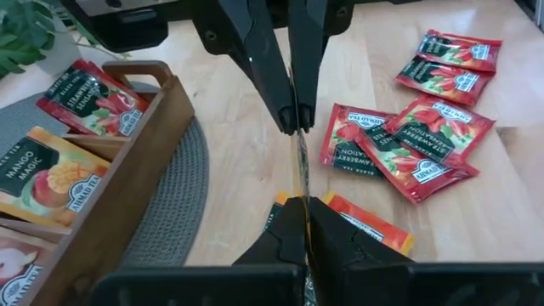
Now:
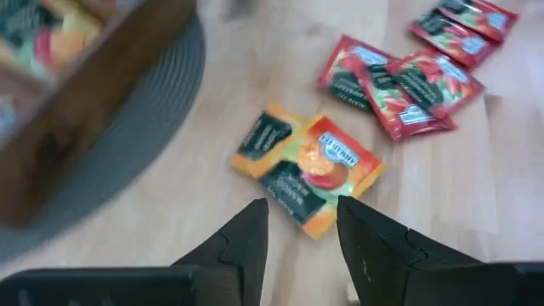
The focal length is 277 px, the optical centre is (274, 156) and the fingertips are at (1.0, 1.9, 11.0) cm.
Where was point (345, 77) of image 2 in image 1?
[347, 147]
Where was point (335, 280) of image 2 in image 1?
out of view
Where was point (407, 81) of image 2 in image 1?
[410, 136]
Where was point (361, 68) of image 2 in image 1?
[360, 134]
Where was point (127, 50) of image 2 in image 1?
[135, 177]
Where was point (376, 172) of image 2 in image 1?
[407, 243]
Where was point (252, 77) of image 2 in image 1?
[256, 170]
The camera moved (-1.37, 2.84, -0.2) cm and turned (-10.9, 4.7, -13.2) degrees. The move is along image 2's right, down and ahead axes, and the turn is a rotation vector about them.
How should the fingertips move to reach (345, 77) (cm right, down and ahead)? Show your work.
Same point in image 1: (347, 147)
Lens distortion: small
Corrected for the turn = (347, 147) rotated by (10.9, -4.7, 13.2) degrees = (331, 109)
Shift in y = 109 - 77 = 32 px
Pixels from centre = 109 - 156 = -47 px
Depth = (focal length * move down - pixels from centre * move ahead) / shift = (277 * 2.84 - (-47) * (-0.2)) / 32 = (786.68 - 9.4) / 32 = 777.28 / 32 = 24.3 cm
Right of the camera = (x - centre x) * depth / focal length = (345 - 274) * 24.3 / 277 = 6.2 cm
Down from the camera = (y - centre y) * depth / focal length = (77 - 156) * 24.3 / 277 = -6.9 cm
From the fingertips = (right, down, depth) - fingertips = (6.2, -6.9, 24.3) - (1.0, 1.9, 11.0) = (5.2, -8.8, 13.3) cm
Between the fingers? no
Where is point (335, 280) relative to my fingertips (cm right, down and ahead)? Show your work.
Same point in image 1: out of view, so can't triangulate
Estimated depth ≈ 16.9 cm
Right of the camera ≈ 3.8 cm
Down from the camera ≈ 7.7 cm
From the fingertips = (right, down, depth) - fingertips = (3.8, 7.7, 16.9) - (1.0, 1.9, 11.0) = (2.8, 5.8, 5.9) cm
Between the fingers? no
